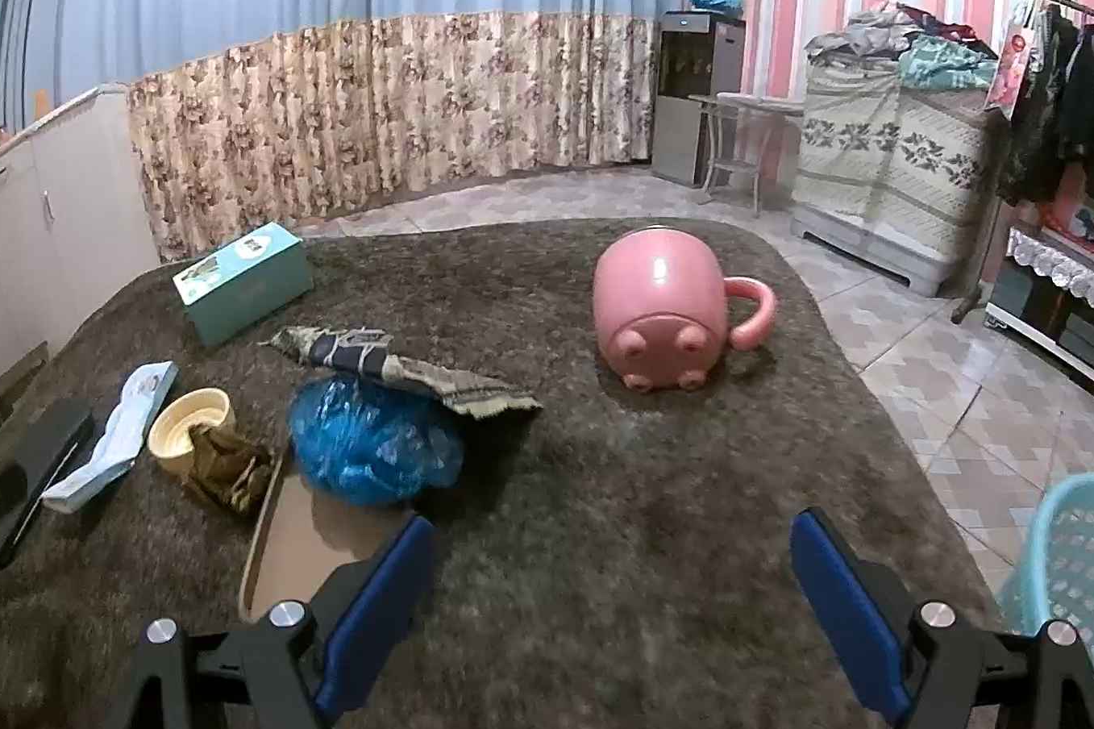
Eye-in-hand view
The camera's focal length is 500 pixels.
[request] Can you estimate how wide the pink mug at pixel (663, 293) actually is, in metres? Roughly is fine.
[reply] Close to 0.08 m.
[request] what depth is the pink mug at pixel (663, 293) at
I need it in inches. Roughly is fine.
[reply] It's about 10 in away.
